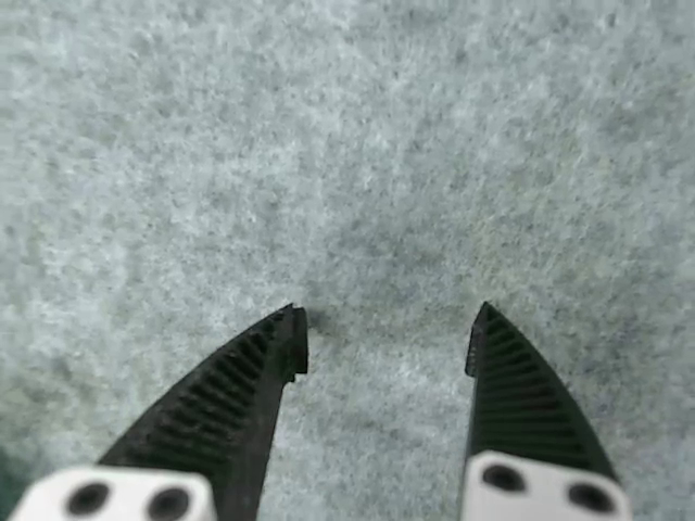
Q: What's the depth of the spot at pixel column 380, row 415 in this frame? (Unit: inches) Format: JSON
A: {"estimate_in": 5.3}
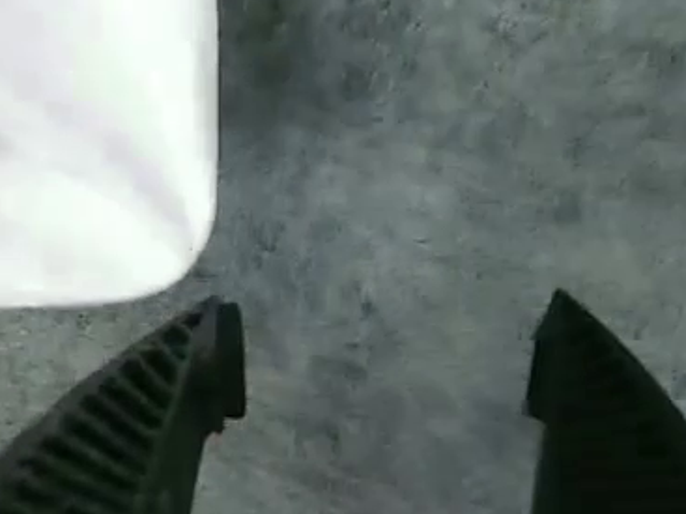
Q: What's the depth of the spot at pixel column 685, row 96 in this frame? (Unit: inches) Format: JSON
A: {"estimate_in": 7.8}
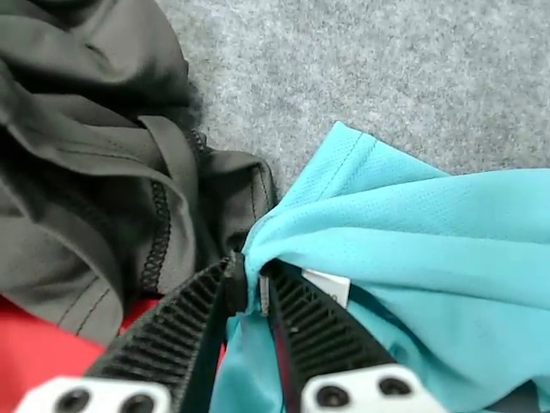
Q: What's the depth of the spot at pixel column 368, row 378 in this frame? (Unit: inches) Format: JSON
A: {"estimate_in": 2.9}
